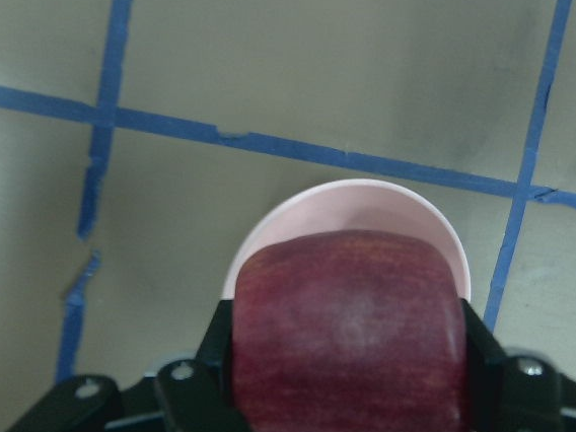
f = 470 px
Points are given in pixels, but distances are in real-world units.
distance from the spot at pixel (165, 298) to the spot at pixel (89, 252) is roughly 2 inches
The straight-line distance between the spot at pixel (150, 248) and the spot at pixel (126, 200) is 1 inch.
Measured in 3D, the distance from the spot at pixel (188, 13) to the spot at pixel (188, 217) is 4 inches.
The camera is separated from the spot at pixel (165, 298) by 10 inches.
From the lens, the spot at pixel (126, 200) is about 10 inches away.
